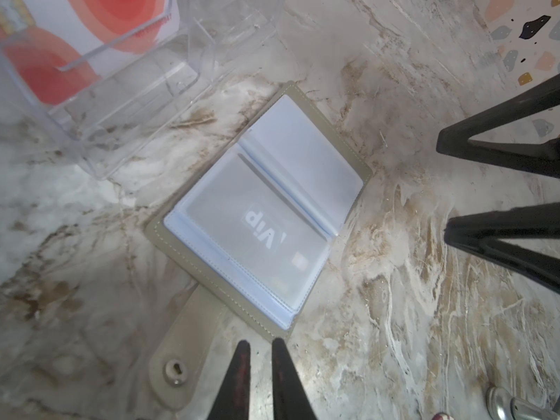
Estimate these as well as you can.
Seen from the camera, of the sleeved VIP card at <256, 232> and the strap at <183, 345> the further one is the sleeved VIP card.
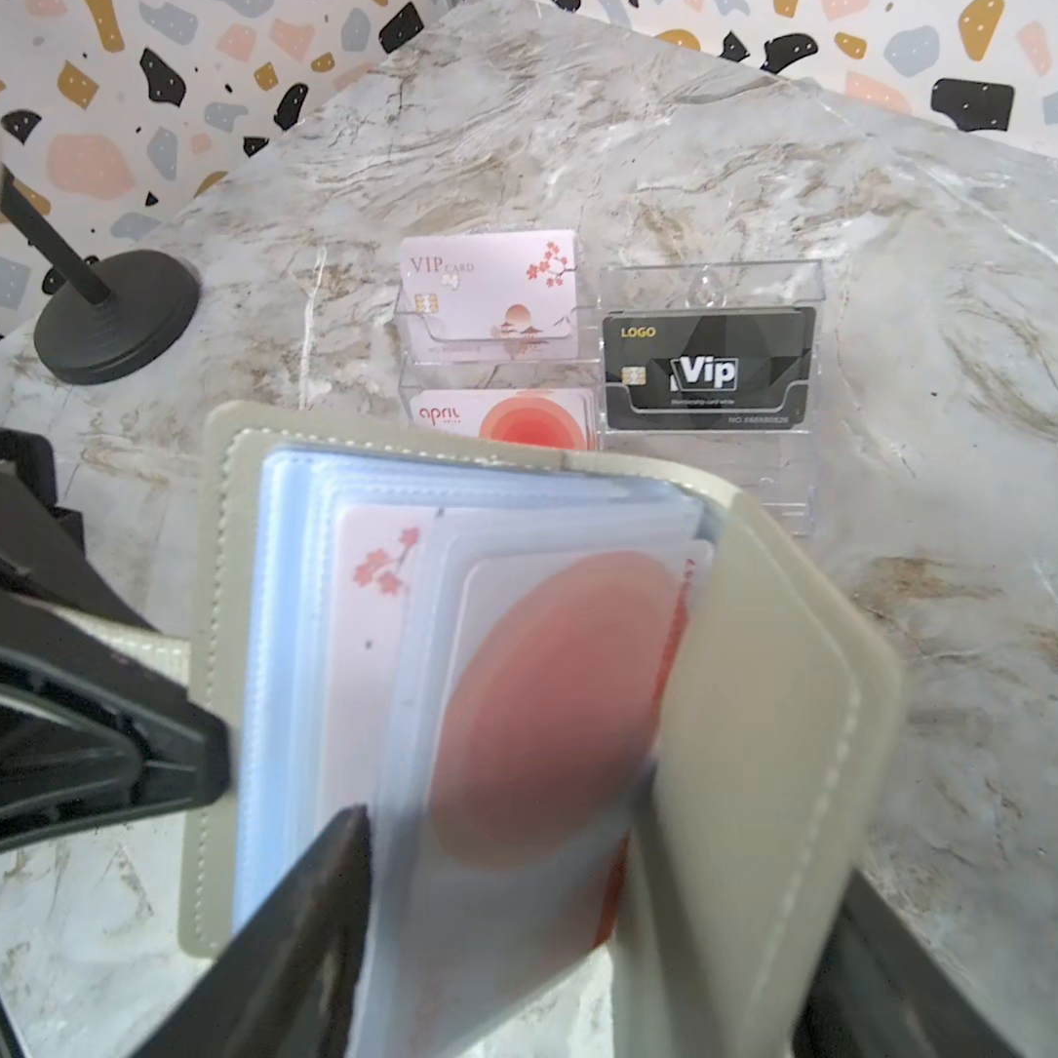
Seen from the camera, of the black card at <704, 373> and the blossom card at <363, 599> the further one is the black card.
